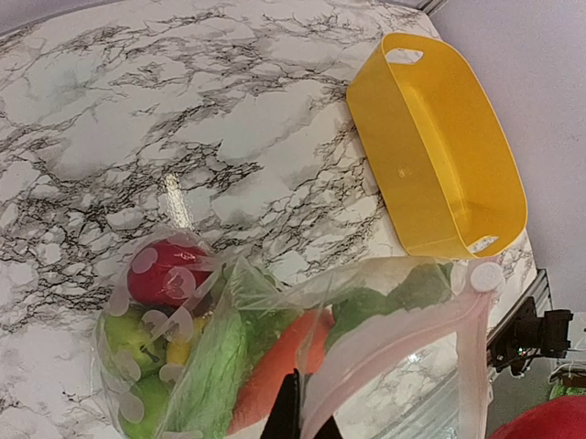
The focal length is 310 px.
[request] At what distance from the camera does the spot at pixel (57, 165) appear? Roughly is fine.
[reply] 0.26 metres
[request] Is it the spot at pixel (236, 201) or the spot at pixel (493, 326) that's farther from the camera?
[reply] the spot at pixel (493, 326)
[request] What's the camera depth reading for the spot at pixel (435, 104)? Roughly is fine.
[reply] 0.48 metres
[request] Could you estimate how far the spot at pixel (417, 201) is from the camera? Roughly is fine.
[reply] 0.34 metres
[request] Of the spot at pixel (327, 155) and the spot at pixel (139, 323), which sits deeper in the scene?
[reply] the spot at pixel (327, 155)
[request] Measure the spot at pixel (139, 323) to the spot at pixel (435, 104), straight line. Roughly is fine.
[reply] 0.53 metres
